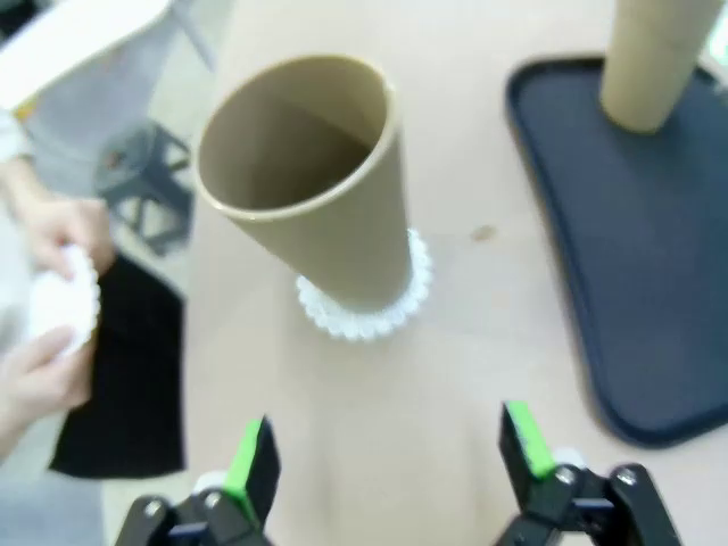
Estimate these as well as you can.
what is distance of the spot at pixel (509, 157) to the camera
Somewhere near 0.306 m.
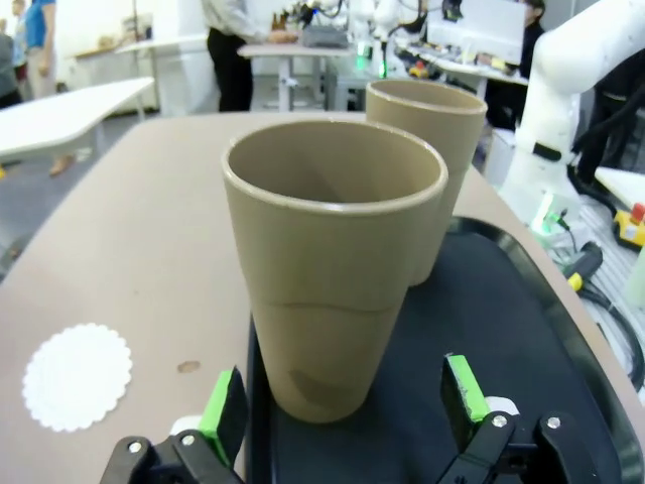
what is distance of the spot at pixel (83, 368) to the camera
Somewhere near 0.223 m.
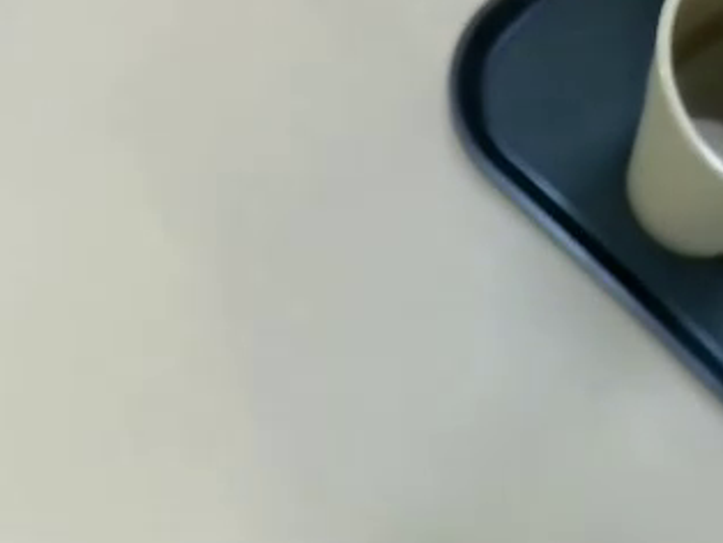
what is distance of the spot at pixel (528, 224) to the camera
Somewhere near 0.370 m.
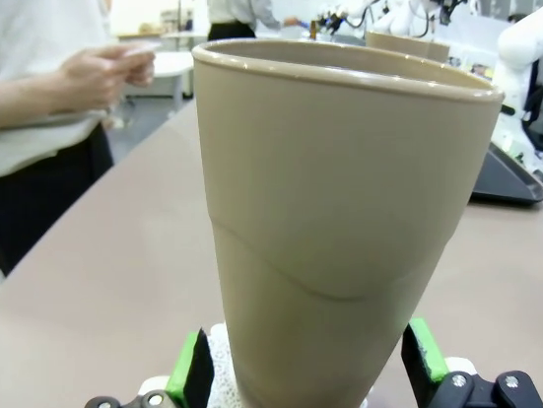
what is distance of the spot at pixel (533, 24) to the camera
Somewhere near 0.647 m.
